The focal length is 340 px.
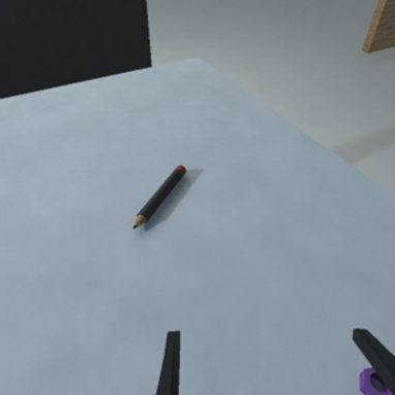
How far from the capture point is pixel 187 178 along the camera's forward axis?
333 mm

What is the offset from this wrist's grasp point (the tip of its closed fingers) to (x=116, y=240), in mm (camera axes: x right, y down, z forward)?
(-92, -17, 146)

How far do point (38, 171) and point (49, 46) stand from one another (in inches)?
16.70

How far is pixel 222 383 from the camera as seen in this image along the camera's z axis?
200mm

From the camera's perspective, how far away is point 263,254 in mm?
268

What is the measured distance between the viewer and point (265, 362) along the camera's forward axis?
20.9 cm

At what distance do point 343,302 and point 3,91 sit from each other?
2.268ft

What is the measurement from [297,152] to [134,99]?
0.223 metres

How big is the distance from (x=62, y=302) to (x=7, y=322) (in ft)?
0.116

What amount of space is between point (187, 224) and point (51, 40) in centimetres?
54.8

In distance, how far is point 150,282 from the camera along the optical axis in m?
0.248

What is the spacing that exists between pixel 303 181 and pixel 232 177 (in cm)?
6.7

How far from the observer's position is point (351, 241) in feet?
0.915

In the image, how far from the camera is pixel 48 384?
198 millimetres

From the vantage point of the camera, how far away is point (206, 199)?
1.025 ft

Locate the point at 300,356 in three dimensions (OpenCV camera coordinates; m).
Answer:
(0.063, 0.098, 0.212)

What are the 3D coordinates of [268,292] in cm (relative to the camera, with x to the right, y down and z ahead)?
(5.0, 6.7, 24.4)

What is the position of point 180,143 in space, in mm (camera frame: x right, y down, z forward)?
(-19, -59, 376)

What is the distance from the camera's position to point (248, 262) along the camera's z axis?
0.262 metres
